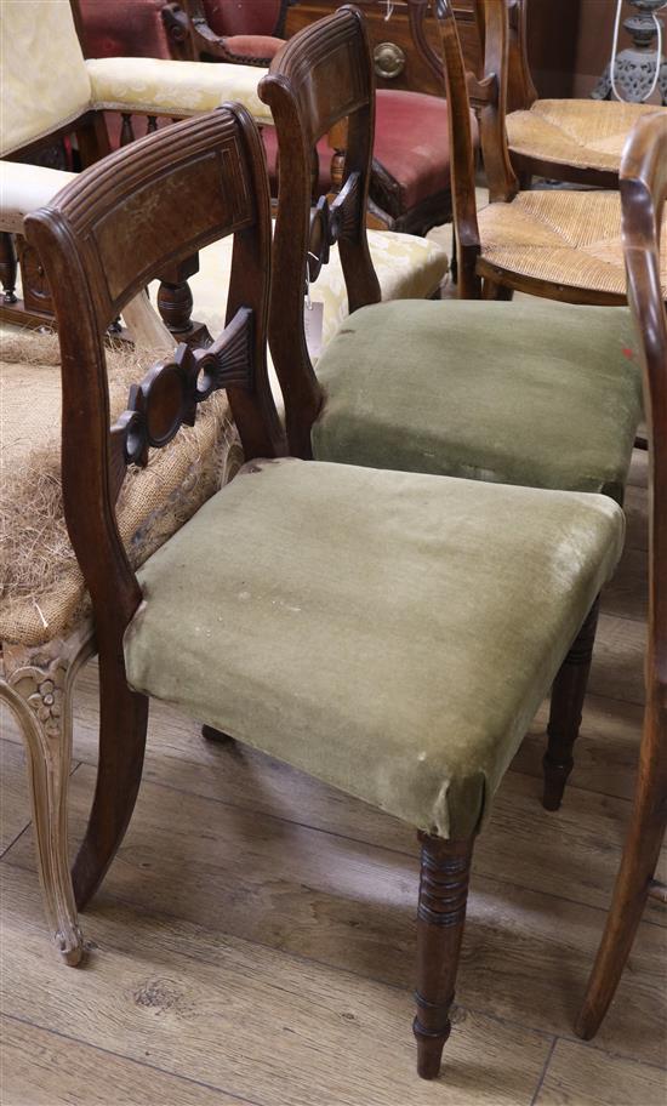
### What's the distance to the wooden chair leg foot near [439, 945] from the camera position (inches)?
Approx. 78.7 inches

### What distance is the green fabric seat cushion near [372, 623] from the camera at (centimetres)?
Approx. 194.1 centimetres

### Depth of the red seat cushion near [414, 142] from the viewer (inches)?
Approx. 140.4 inches

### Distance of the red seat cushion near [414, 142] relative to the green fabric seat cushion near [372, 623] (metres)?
Approx. 1.851 metres

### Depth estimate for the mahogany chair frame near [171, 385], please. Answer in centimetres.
Approx. 205.5 centimetres

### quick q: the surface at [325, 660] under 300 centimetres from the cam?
Yes

